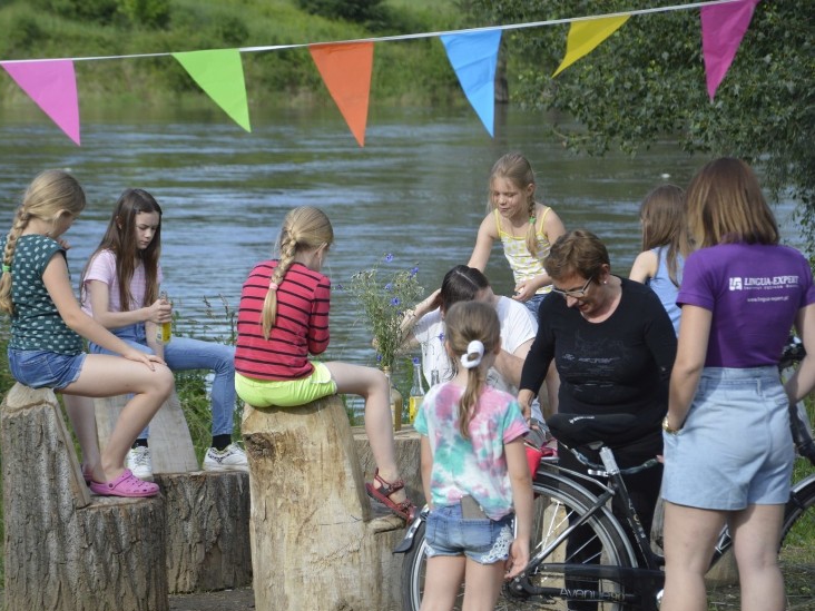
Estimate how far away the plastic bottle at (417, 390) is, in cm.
1131.4
